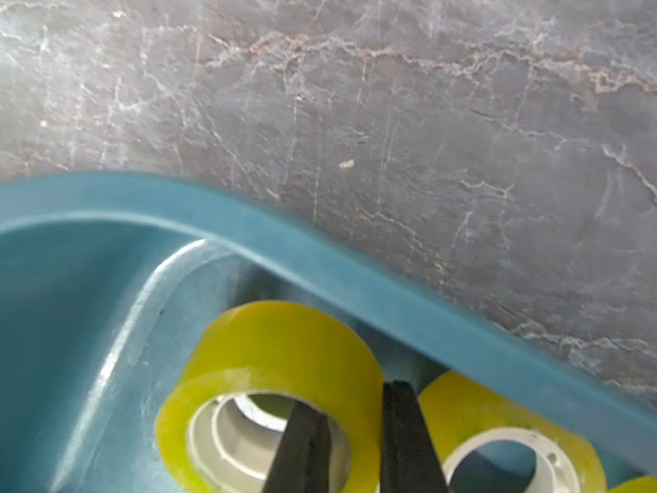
the tilted tape roll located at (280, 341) position wrt fingertips: Left by 1.5 centimeters, up by 2.4 centimeters, forward by 0.0 centimeters
